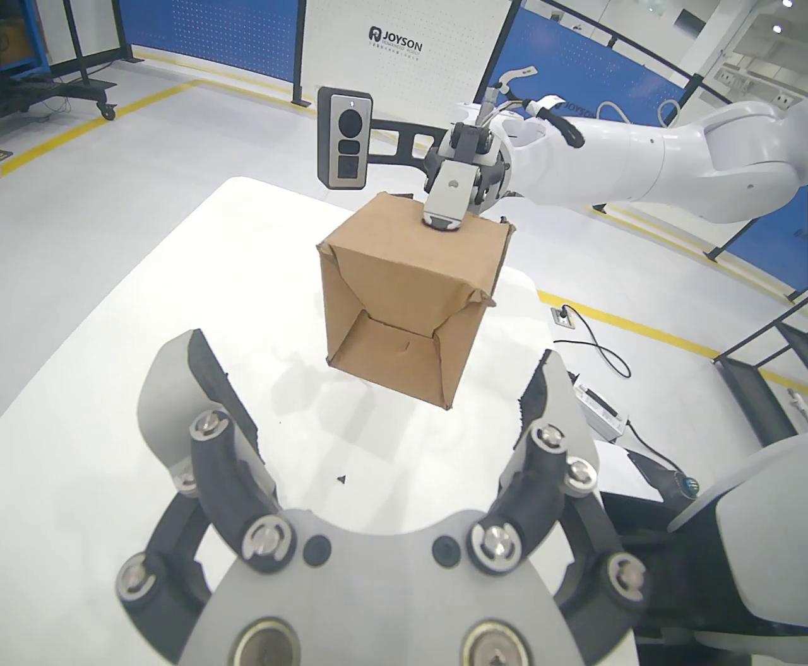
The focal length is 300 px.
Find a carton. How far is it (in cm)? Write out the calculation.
Location: (404, 296)
Endpoints: (322, 276), (481, 317)
Size in pixels = sqrt((481 - 322)^2 + (317 - 276)^2) = 164 px
Real size: about 7.4 cm
Distance from the camera = focal length * real size / size in pixels = 300 * 7.4 / 164 = 13.5 cm
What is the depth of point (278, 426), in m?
0.29
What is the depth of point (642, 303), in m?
1.95
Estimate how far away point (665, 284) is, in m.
2.22
